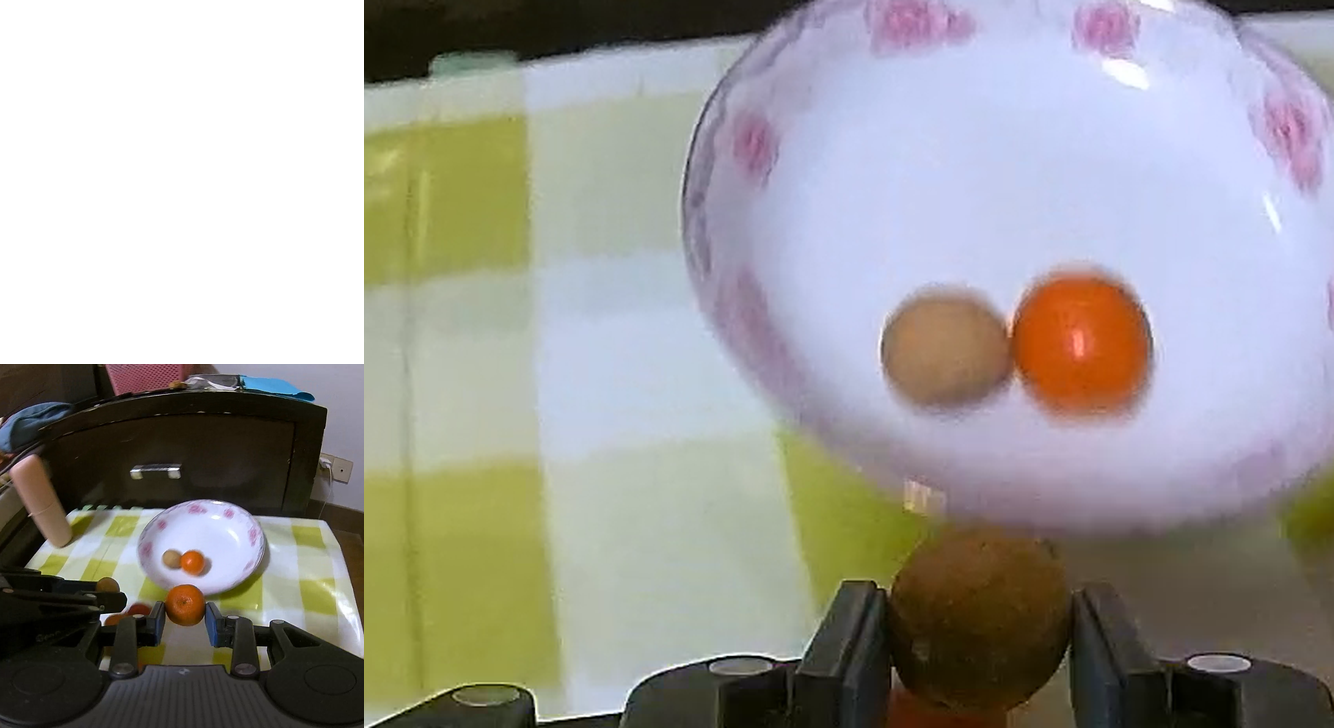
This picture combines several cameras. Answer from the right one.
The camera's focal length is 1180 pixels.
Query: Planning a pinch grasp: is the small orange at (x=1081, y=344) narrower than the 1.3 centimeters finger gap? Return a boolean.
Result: False
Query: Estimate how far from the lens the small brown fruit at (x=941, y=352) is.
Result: 25.9 centimeters
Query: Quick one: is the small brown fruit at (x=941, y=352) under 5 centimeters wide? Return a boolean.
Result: True
